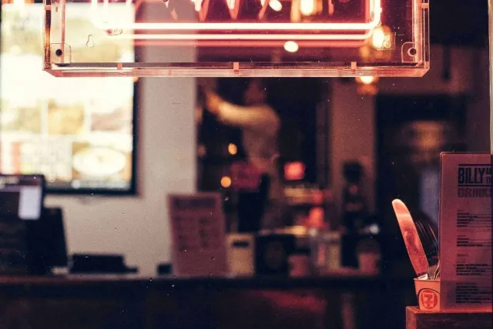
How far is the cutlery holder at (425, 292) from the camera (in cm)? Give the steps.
Opposite edges: (426, 278), (426, 310)
Actual size across the view ≈ 9.6 cm
Size in pixels = 310 - 278 = 32 px
Focal length ≈ 600 px
Depth = focal length · actual size / size in pixels = 600 · 9.6 / 32 = 180.0 cm
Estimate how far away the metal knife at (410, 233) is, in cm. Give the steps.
Opposite edges: (397, 198), (424, 276)
Actual size across the view ≈ 25.7 cm
Size in pixels = √((424 - 397)² + (276 - 198)²) = 83 px
Depth = focal length · actual size / size in pixels = 600 · 25.7 / 83 = 185.8 cm
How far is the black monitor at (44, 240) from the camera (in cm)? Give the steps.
Opposite edges: (45, 207), (48, 274)
Actual size across the view ≈ 36.3 cm
Size in pixels = √((48 - 45)² + (274 - 207)²) = 67 px
Depth = focal length · actual size / size in pixels = 600 · 36.3 / 67 = 325.1 cm
